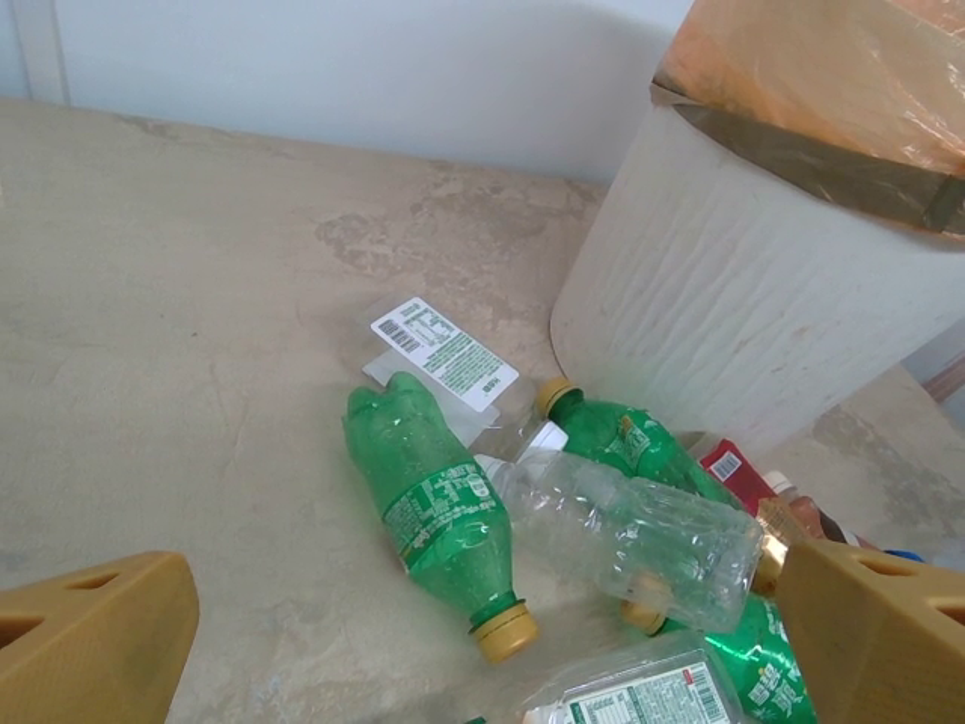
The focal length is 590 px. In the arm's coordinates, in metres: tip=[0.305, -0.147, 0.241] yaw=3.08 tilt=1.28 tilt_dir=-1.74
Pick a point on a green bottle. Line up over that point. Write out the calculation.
Green bottle: pixel (441, 509)
Going straight down, the gripper lands: below the image
Offset right in the image ≈ 0.037 m
Offset up in the image ≈ 0.113 m
Image right, in the arm's axes = (cos(yaw), sin(yaw)) = (cos(3.08), sin(3.08)) = (-0.998, 0.062)
Image up, in the arm's axes = (-sin(yaw), cos(yaw)) = (-0.062, -0.998)
Move = offset right × image right + offset up × image up = 0.037 × (-0.998, 0.062) + 0.113 × (-0.062, -0.998) = (-0.044, -0.110) m
Target = tip + move = (0.305, -0.147) + (-0.044, -0.110) = (0.261, -0.257) m
Distance to move = √((-0.044)² + (-0.110)²) = 0.118 m
Lined up already (within 0.02 m)? 0.118 ≥ 0.02, so no
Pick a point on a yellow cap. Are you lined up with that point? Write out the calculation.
Yellow cap: pixel (510, 632)
Going straight down, the gripper lands: below the image
Offset right in the image ≈ 0.080 m
Offset up in the image ≈ 0.066 m
Image right, in the arm's axes = (cos(yaw), sin(yaw)) = (cos(3.08), sin(3.08)) = (-0.998, 0.062)
Image up, in the arm's axes = (-sin(yaw), cos(yaw)) = (-0.062, -0.998)
Move = offset right × image right + offset up × image up = 0.080 × (-0.998, 0.062) + 0.066 × (-0.062, -0.998) = (-0.084, -0.061) m
Target = tip + move = (0.305, -0.147) + (-0.084, -0.061) = (0.221, -0.208) m
Distance to move = √((-0.084)² + (-0.061)²) = 0.104 m
Lined up (within 0.02 m)? 0.104 ≥ 0.02, so no
